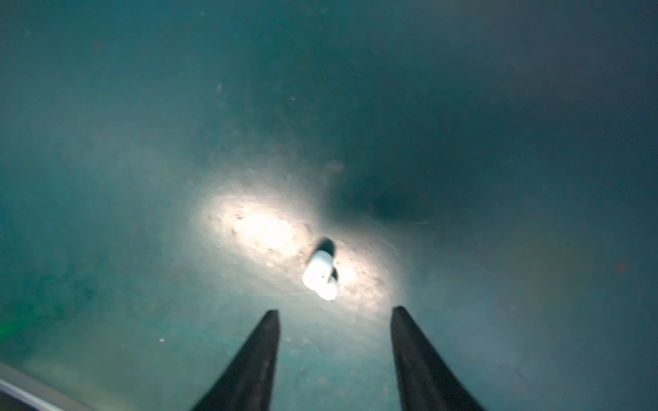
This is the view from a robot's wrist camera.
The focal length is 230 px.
Comparing how far the spot at x=373, y=46 and the spot at x=564, y=370 are from the camera, the nearer is the spot at x=373, y=46.
The spot at x=210, y=340 appears at a camera distance of 163 millimeters.
Ranking the spot at x=484, y=162 and the spot at x=64, y=295 by depth, the farther comes out as the spot at x=64, y=295.
The Euclidean distance from the spot at x=64, y=295 to the spot at x=373, y=46 measures 260 millimeters.
